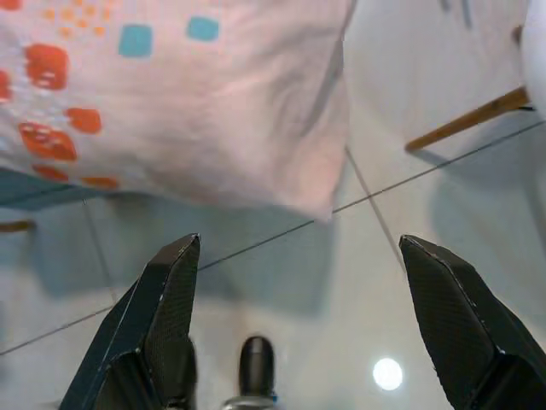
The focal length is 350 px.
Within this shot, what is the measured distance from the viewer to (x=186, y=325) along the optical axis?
94mm

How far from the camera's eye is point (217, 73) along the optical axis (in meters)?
0.209

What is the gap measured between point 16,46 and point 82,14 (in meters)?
0.045

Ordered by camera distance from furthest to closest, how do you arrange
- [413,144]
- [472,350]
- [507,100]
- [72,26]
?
[413,144] > [507,100] > [72,26] > [472,350]

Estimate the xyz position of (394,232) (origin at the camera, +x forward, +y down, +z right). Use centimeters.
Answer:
(74.1, 6.8, 26.0)

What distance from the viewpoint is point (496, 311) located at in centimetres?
7.5

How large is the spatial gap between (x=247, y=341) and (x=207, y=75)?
0.589 m

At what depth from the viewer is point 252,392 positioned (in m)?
0.606

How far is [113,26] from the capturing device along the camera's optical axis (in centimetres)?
20.3

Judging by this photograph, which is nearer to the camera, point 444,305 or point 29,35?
point 444,305

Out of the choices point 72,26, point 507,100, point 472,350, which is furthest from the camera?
point 507,100

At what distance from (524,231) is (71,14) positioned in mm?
923

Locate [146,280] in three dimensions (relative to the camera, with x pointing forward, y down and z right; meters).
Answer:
(0.082, 0.019, -0.030)

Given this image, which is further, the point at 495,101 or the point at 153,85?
the point at 495,101

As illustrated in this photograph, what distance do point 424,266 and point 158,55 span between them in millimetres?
186

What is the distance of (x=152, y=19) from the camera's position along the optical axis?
20.2 cm

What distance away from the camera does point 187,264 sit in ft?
0.326

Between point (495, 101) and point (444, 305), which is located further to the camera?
point (495, 101)

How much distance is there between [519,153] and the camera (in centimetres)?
78.7

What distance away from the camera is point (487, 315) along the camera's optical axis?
0.073 metres

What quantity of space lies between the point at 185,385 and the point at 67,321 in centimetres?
30.8

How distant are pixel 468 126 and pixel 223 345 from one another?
642 millimetres

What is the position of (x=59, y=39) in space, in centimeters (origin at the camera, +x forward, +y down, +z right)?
(20.6, -9.6, -12.7)
